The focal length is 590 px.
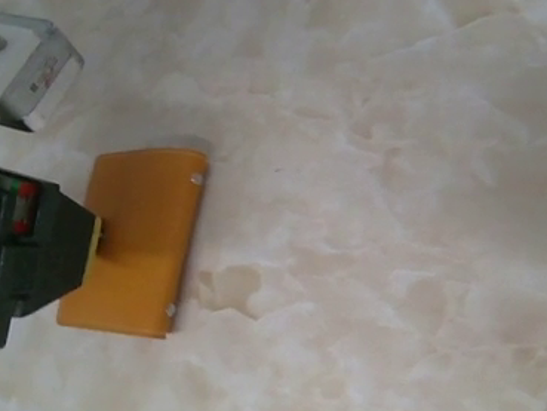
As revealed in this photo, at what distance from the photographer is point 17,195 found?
0.232m

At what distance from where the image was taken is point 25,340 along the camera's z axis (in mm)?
370

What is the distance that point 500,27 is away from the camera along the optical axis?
288mm

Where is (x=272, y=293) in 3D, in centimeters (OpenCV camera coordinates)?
(0.0, 4.5, 30.2)

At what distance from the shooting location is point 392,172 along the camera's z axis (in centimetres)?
29.1

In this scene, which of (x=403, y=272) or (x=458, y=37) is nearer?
(x=403, y=272)

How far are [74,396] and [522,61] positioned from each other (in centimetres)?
30.2

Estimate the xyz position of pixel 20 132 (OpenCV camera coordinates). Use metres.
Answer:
(-0.177, -0.051, 0.434)

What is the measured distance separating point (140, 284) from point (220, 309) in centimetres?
4.6

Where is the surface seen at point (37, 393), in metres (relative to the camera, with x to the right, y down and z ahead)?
(-0.137, 0.111, 0.353)

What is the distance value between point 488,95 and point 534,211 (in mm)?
64

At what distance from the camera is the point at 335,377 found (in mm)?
273

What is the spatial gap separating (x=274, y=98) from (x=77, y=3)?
0.657ft

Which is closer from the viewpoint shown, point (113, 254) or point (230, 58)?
point (113, 254)

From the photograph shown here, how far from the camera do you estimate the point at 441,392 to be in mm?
248

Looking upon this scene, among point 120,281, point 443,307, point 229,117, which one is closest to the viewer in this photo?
point 443,307

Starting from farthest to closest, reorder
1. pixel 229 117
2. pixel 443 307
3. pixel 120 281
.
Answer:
pixel 229 117
pixel 120 281
pixel 443 307

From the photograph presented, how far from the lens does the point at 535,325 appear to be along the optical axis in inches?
9.38

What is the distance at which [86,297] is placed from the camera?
33.8cm

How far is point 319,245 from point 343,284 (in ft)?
0.080

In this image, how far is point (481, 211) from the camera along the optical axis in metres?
0.264

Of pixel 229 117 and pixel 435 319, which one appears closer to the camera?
pixel 435 319

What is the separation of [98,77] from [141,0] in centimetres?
6.1
